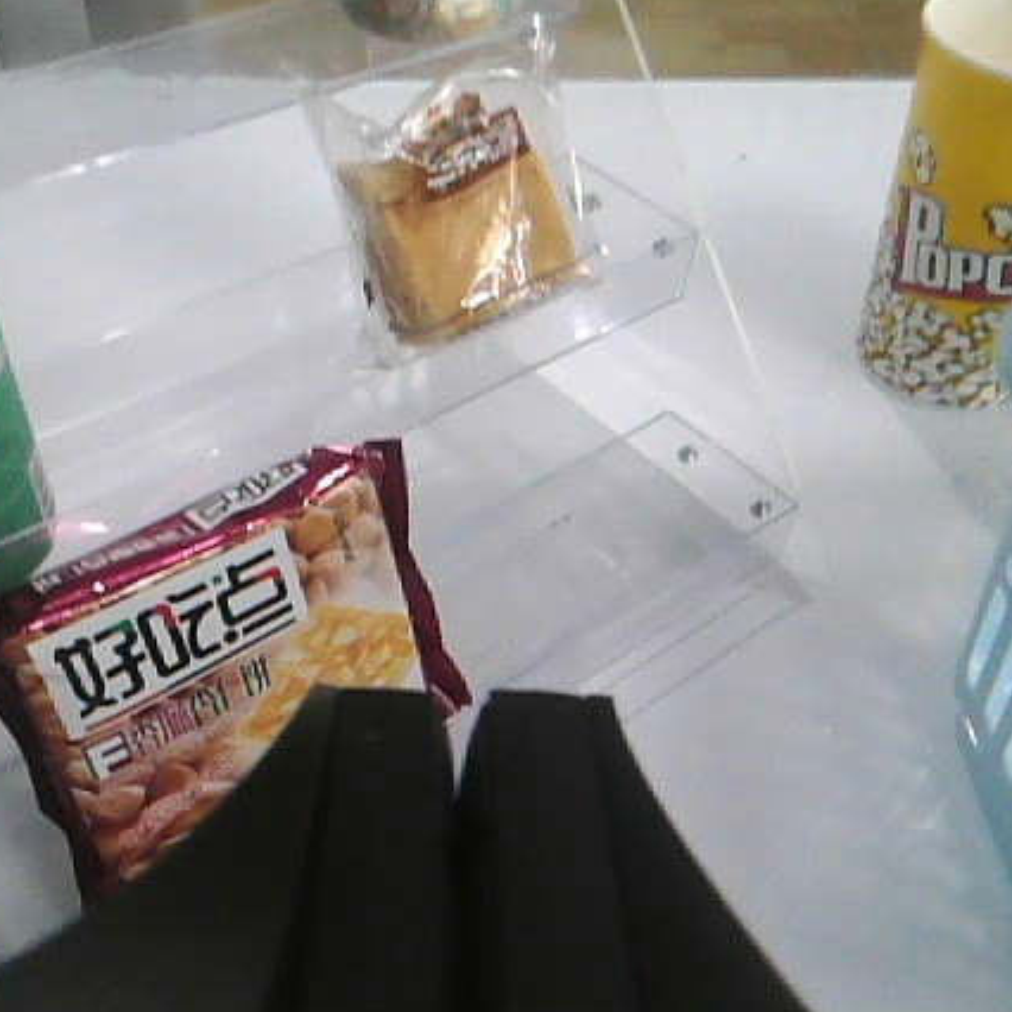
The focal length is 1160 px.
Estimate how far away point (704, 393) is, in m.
0.597
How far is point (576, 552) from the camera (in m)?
0.517
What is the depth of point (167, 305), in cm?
64.3
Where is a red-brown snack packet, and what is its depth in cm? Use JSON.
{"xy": [146, 663], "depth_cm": 33.9}
